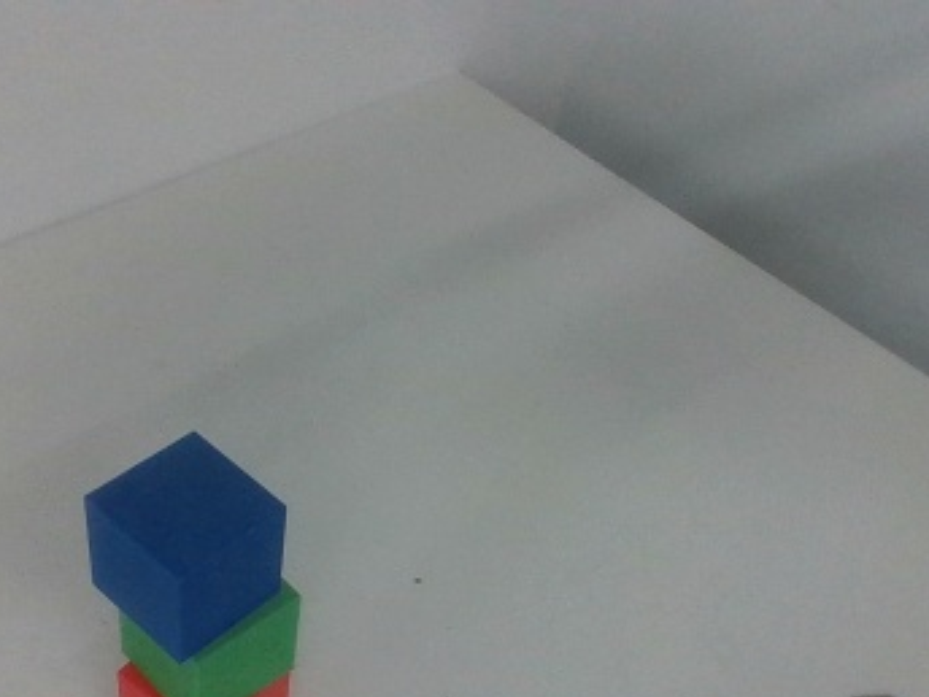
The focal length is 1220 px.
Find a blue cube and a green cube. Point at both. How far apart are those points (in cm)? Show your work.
Blue cube: pixel (184, 522), depth: about 41.3 cm
Green cube: pixel (209, 684), depth: about 45.0 cm
Gap in the image plane: about 6.1 cm
Depth gap = 45.0 - 41.3 = 3.7 cm
Total distance = sqrt(gap in the image plane^2 + depth gap^2) = sqrt(6.1^2 + 3.7^2) = 7.1 cm
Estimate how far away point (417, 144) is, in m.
0.871
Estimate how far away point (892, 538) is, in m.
0.670
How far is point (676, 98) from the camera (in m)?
0.959
